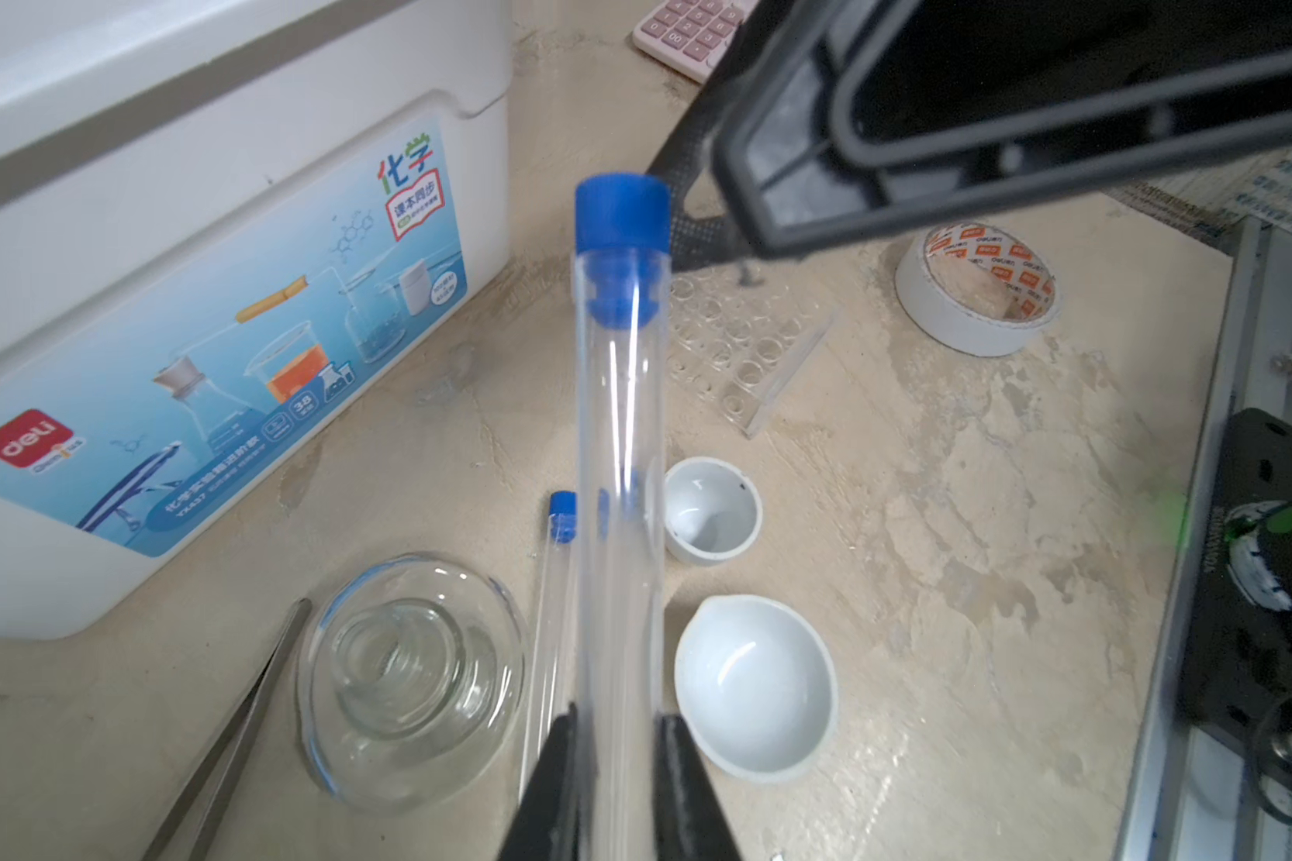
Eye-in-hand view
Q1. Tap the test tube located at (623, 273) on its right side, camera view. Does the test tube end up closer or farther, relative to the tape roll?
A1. farther

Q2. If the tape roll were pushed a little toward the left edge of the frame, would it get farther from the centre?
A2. no

